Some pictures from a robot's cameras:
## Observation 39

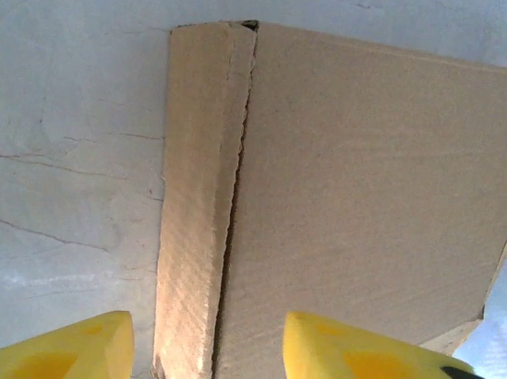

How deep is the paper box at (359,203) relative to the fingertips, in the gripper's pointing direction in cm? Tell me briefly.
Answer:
4.3 cm in the pointing direction.
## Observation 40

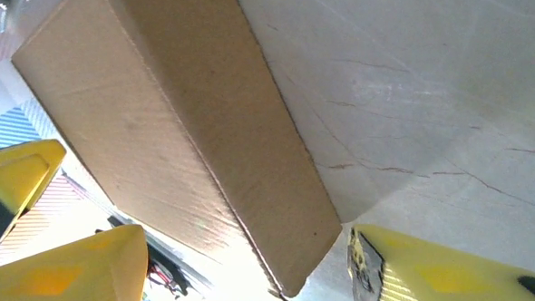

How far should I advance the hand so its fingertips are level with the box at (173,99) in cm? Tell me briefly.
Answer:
3.5 cm along the approach axis.
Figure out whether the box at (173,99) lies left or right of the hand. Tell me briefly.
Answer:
Left, judging by the image.
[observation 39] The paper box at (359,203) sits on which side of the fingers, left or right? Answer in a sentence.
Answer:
It's right for the paper box at (359,203).
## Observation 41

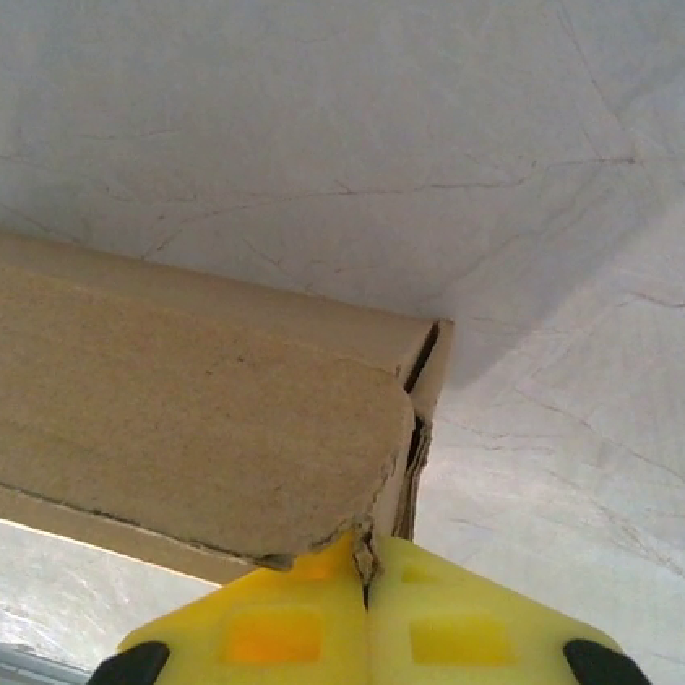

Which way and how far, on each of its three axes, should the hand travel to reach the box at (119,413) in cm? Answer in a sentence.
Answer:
I'd say 4.0 cm to the left, 1.5 cm up and 2.0 cm forward.
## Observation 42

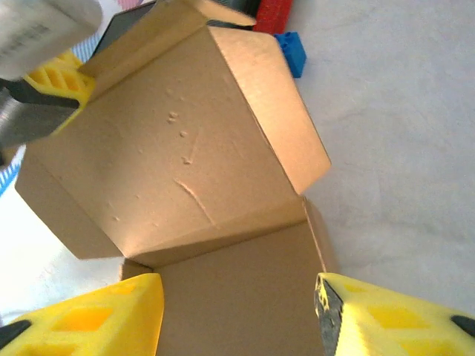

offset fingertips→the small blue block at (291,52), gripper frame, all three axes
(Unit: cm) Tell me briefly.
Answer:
5.9 cm to the right, 5.7 cm up and 27.3 cm forward.
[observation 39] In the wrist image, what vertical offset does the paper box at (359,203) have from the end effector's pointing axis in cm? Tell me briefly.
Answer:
A correction of 1.5 cm up.
